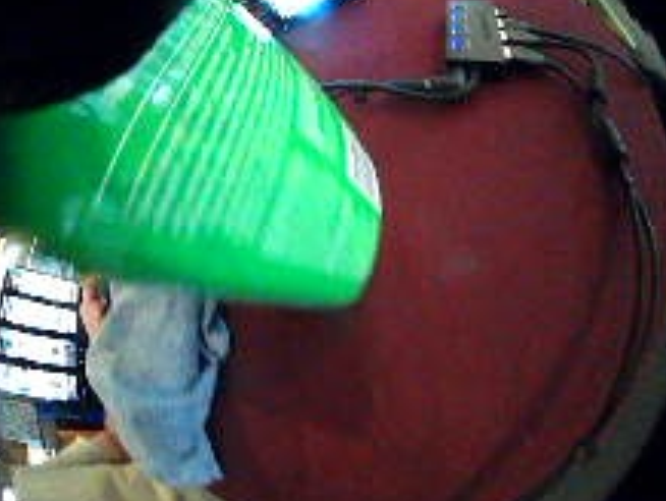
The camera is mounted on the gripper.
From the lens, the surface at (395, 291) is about 10.8 cm away.
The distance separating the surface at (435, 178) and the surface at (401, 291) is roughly 5.7 cm.
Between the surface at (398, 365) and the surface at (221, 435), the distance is 13.9 cm.
